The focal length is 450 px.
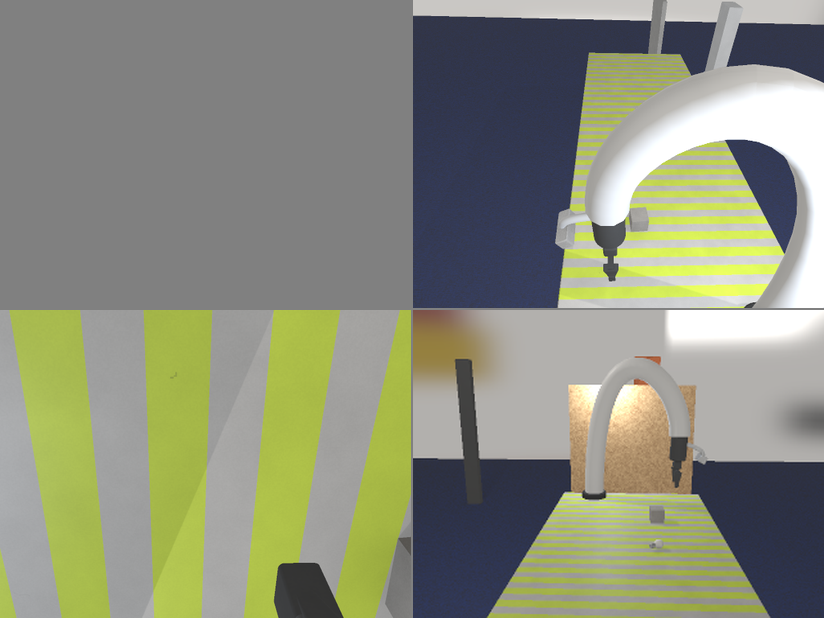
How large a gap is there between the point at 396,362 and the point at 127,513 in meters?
0.119

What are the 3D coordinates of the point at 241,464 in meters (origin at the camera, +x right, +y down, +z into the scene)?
(0.014, 0.000, 0.180)

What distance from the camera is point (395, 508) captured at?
0.642 ft

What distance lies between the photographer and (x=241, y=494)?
0.611 ft

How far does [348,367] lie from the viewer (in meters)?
0.164

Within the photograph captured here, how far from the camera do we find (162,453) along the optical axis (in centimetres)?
17.4

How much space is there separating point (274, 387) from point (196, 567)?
0.292ft

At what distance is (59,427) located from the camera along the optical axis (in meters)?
0.166

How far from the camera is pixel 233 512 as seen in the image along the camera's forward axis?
190 mm

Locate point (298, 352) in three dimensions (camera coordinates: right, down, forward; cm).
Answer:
(3.3, -3.9, 16.0)

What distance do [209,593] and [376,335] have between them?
13.2cm

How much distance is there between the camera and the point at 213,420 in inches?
6.67

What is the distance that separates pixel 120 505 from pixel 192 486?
0.101ft

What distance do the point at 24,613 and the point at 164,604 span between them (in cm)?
6.6

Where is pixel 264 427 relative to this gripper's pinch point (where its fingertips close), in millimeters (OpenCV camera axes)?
(40, -42, 70)

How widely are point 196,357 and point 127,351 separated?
0.079 ft

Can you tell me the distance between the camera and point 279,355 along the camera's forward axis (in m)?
0.160

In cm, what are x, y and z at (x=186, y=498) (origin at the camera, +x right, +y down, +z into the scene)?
(-0.8, 1.4, 18.5)

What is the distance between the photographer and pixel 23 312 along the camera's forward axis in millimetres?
146
